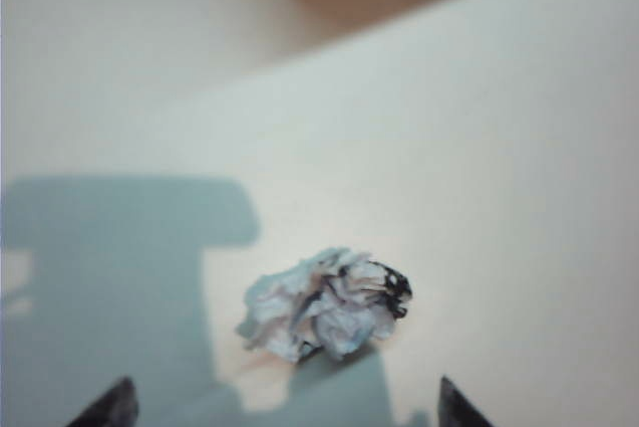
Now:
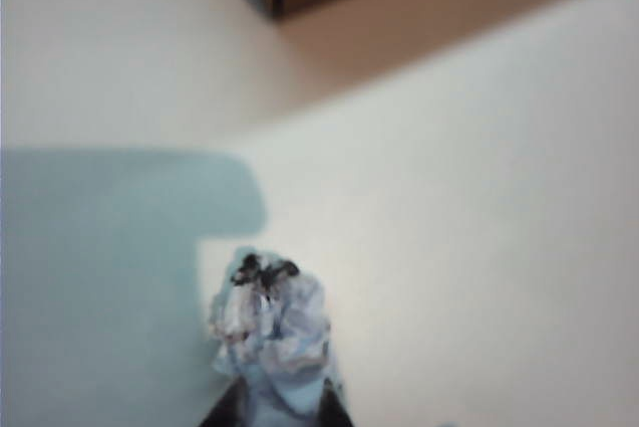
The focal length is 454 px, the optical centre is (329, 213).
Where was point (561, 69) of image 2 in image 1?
[522, 21]
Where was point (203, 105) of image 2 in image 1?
[233, 49]
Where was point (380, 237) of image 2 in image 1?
[375, 153]
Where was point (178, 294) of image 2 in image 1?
[216, 194]
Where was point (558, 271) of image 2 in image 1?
[522, 183]
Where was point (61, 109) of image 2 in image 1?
[125, 51]
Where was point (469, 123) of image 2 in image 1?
[446, 63]
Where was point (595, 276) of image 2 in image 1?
[554, 187]
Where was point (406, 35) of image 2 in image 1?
out of view
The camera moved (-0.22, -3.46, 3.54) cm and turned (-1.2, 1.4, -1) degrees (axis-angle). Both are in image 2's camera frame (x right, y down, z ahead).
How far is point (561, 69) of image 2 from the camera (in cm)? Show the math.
Same point in image 1: (522, 21)
Lens distortion: small
Corrected for the turn = (522, 21) rotated by (1.2, -1.4, 1) degrees = (514, 15)
Disparity in y = 15 - 69 = -54 px
Pixels from centre = 15 - 213 = -198 px
Depth = (focal length * move down - pixels from centre * move ahead) / disparity = (454 * (-3.46) - (-198) * 3.54) / (-54) = (-1570.84 - (-700.92)) / (-54) = -869.92 / (-54) = 16.1 cm
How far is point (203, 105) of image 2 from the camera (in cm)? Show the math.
Same point in image 1: (233, 49)
Lens distortion: small
Corrected for the turn = (233, 49) rotated by (1.2, -1.4, 1) degrees = (224, 35)
Disparity in y = 35 - 105 = -70 px
Pixels from centre = 35 - 213 = -178 px
Depth = (focal length * move down - pixels from centre * move ahead) / disparity = (454 * (-3.46) - (-178) * 3.54) / (-70) = (-1570.84 - (-630.12)) / (-70) = -940.72 / (-70) = 13.4 cm
